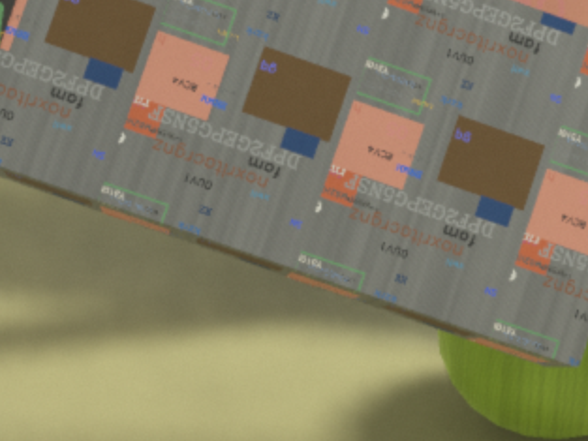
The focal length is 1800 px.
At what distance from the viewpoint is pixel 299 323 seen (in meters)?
0.638

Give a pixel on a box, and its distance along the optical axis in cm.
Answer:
(320, 109), 48.6 cm

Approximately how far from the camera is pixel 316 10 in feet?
1.600

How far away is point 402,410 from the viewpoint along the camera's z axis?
0.585 meters

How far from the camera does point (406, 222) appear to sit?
485mm
